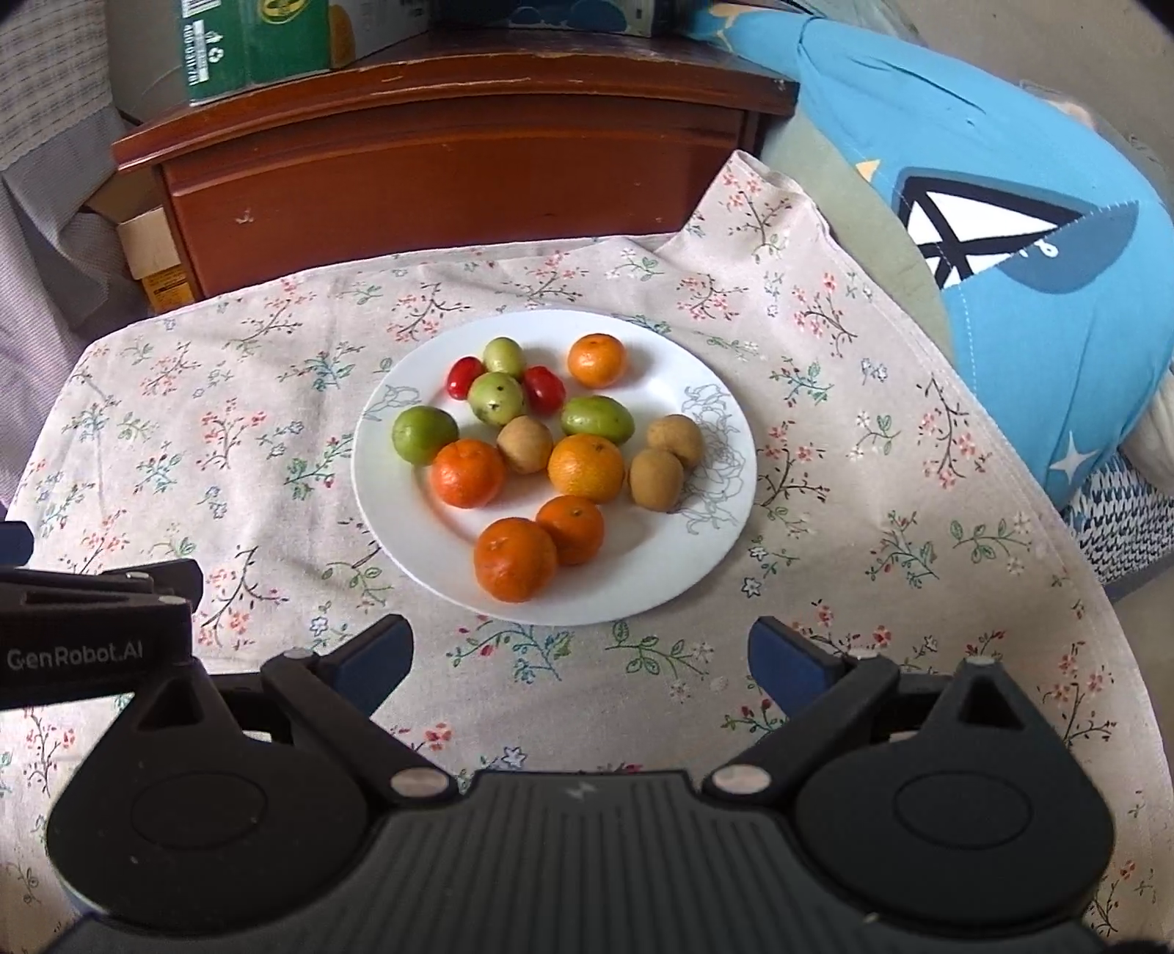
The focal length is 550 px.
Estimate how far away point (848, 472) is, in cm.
28.6
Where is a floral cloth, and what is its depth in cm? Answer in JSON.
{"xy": [899, 531], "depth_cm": 25.4}
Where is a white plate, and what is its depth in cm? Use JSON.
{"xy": [650, 558], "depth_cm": 23.9}
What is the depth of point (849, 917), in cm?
3.4
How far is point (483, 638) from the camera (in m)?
0.22
